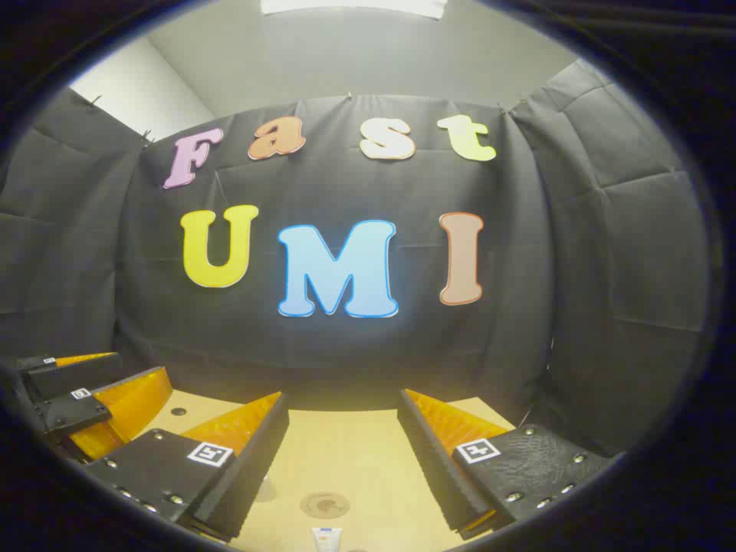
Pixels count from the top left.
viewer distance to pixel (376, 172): 29.1 inches.
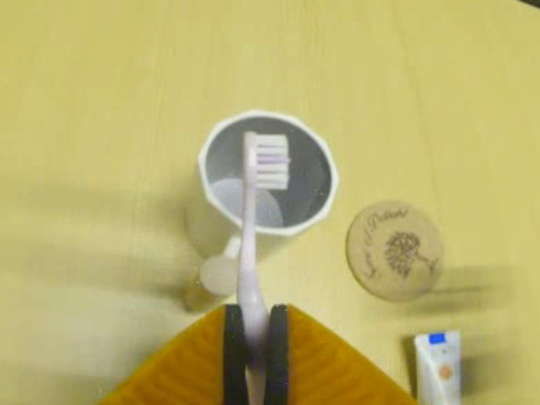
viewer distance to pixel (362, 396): 3.8 inches.
